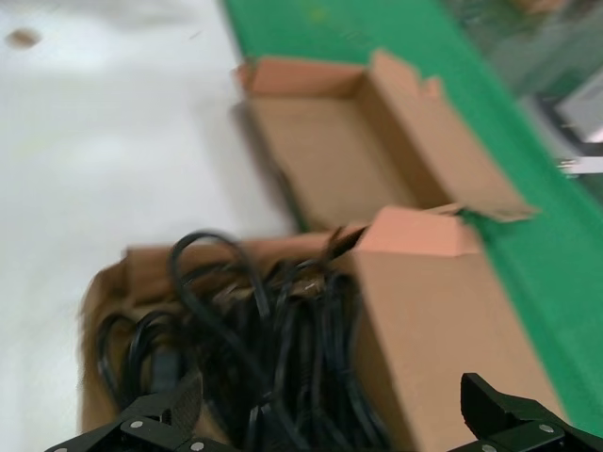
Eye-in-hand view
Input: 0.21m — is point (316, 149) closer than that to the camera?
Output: No.
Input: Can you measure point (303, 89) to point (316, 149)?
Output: 0.096m.
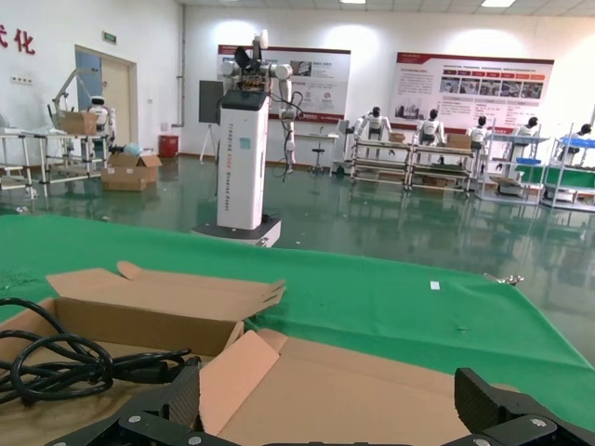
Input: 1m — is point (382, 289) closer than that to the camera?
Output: Yes.
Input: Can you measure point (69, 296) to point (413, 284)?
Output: 0.559m.
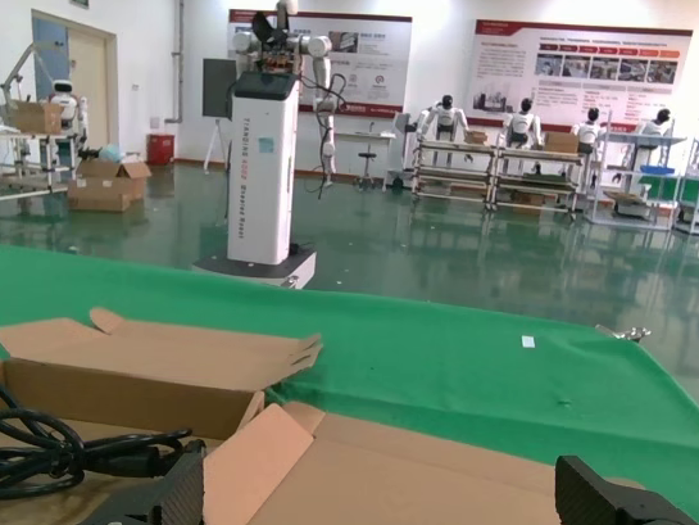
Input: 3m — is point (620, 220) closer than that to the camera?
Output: No.
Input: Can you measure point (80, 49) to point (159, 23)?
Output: 1.298m.
